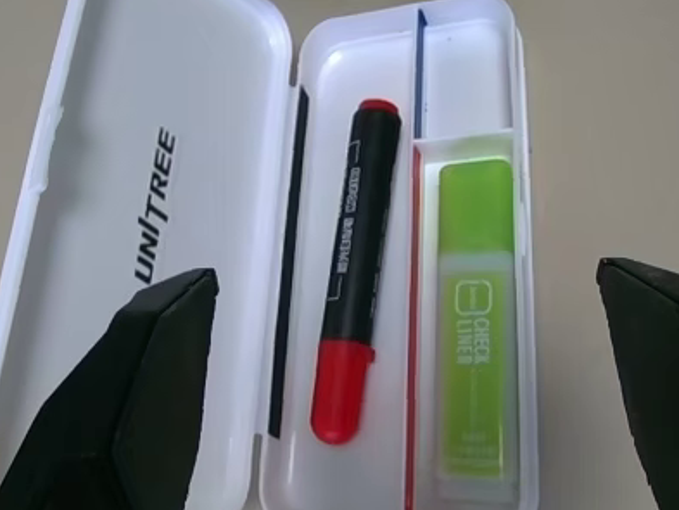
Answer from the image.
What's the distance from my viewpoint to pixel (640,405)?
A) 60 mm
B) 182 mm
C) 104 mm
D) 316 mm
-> C) 104 mm
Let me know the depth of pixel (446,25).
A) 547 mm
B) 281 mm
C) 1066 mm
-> B) 281 mm
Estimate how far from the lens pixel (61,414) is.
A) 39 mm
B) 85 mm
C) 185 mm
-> B) 85 mm
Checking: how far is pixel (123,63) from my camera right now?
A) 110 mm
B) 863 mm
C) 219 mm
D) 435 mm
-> C) 219 mm
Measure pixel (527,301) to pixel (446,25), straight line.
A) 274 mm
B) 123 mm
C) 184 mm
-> B) 123 mm
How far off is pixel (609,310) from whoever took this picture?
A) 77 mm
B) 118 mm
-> B) 118 mm
